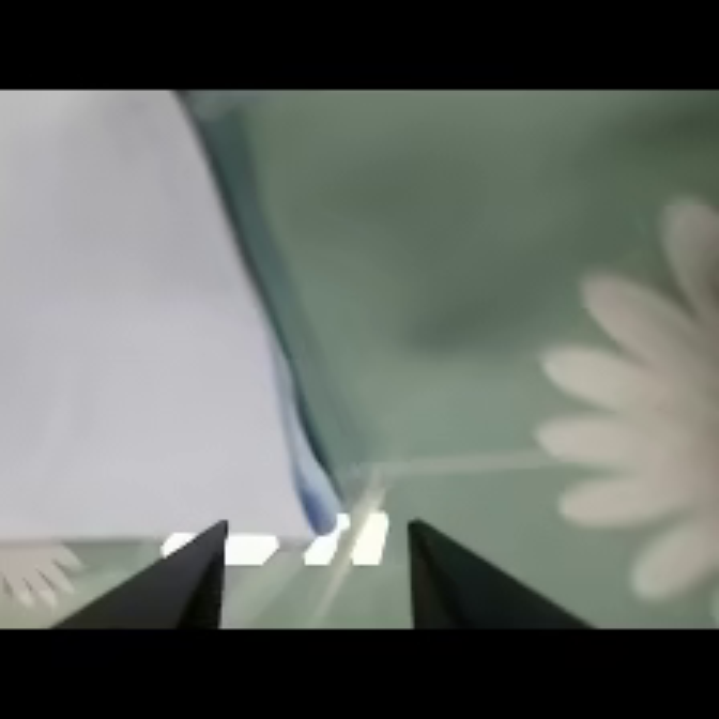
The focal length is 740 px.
Of the two, the surface at column 370, row 248 and the surface at column 268, row 367, which is closest to the camera? Return JSON.
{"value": "surface at column 370, row 248"}
Compute the depth of the surface at column 126, row 605 in camera coordinates. (Unit: centimetres) Return JSON.
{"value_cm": 13.9}
Could you figure out which of the surface at column 518, row 120 and the surface at column 341, row 261 is farther away? Return JSON.
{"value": "surface at column 341, row 261"}
How far is the surface at column 428, row 434 from where the picture was taken? (Unit: centimetres) Return JSON.
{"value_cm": 21.2}
does the surface at column 544, row 239 exceed 40 centimetres in distance from the camera
Return JSON.
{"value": false}
